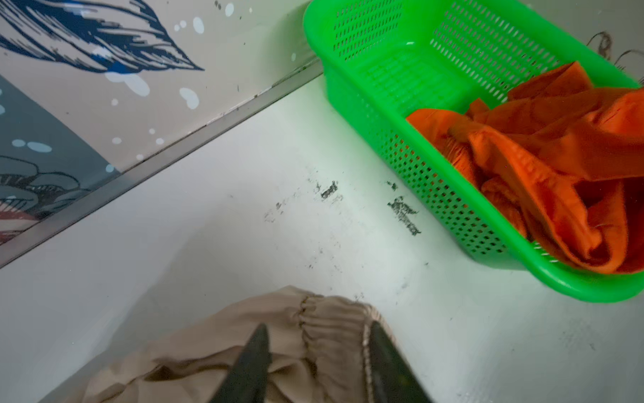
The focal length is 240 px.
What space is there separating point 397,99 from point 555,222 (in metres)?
0.234

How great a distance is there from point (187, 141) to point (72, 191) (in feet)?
0.425

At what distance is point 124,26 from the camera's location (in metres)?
0.206

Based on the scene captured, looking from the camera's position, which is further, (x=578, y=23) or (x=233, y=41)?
(x=578, y=23)

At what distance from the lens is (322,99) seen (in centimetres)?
33.9

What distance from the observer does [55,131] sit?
21.9 cm

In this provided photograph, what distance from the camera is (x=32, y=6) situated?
0.538 feet

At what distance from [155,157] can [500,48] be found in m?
0.471

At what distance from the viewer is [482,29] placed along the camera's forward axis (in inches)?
12.94

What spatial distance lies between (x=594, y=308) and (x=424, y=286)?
0.191 meters

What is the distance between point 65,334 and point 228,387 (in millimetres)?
252

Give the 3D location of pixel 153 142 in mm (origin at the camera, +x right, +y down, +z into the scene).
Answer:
(-210, -68, 292)

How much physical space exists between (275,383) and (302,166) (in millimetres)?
202

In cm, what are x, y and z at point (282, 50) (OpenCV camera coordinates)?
(-5.7, -20.3, 33.9)

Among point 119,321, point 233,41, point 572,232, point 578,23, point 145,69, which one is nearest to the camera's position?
point 572,232

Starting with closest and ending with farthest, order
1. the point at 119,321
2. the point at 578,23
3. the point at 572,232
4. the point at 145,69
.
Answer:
the point at 572,232, the point at 119,321, the point at 145,69, the point at 578,23

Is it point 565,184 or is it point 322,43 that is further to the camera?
point 322,43

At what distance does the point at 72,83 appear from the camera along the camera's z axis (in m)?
0.206

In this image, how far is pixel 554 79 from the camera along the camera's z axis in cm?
29.3

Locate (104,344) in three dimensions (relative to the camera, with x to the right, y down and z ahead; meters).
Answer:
(-0.190, 0.116, 0.208)

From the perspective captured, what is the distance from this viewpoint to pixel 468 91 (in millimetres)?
363

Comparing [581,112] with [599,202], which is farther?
[581,112]

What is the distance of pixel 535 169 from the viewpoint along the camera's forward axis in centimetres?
19.0
